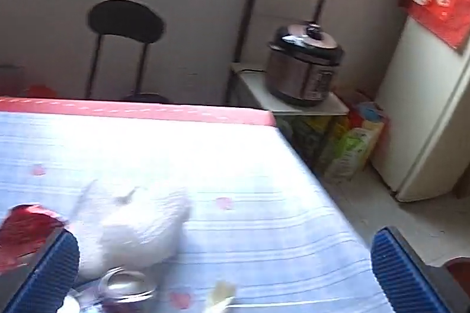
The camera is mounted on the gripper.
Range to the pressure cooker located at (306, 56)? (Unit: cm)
124.3
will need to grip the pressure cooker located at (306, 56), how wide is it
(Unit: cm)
25.3
